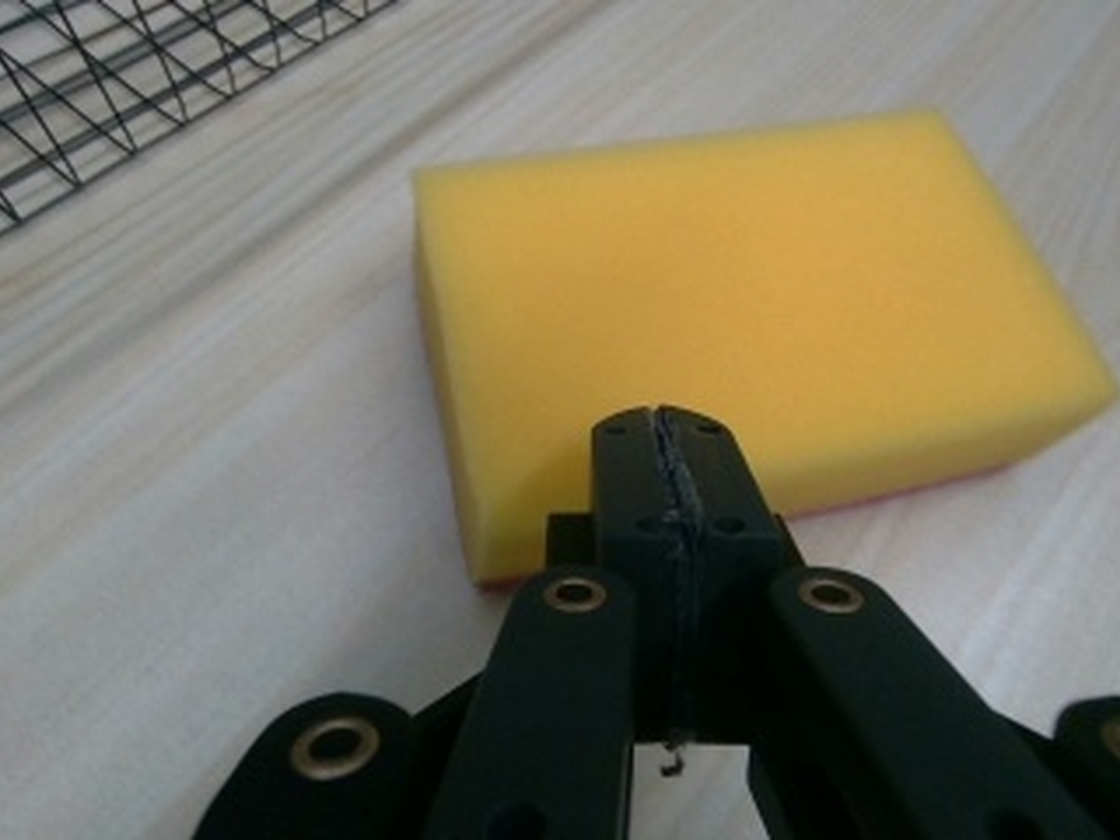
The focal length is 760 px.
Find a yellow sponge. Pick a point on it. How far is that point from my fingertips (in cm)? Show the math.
Where the fingertips would meet: pixel (653, 470), depth ≈ 11.4 cm
Yellow sponge: pixel (785, 281), depth ≈ 13.5 cm
Forward = object depth − fingertip depth = 13.5 − 11.4 = 2.1 cm
Right of the fingertips ≈ 2.5 cm
Down from the fingertips ≈ -3.2 cm
Straight-line distance = √(forward² + right² + down²) = √(2.1² + 2.5² + (-3.2)²) = 4.6 cm
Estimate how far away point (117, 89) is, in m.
0.172
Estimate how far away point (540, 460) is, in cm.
10.0
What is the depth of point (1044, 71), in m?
0.209
